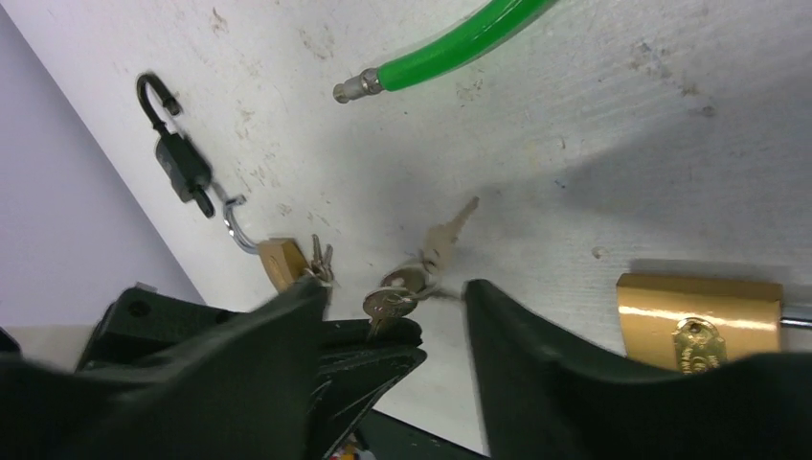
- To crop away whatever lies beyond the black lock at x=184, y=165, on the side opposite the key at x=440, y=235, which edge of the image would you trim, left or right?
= left
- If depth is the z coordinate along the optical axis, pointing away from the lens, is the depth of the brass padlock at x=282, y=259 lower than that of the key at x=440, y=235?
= no
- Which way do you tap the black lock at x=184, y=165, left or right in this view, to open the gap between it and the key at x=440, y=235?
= left
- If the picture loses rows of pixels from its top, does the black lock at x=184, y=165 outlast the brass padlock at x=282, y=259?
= no
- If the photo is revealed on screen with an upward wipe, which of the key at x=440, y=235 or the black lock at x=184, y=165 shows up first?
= the key
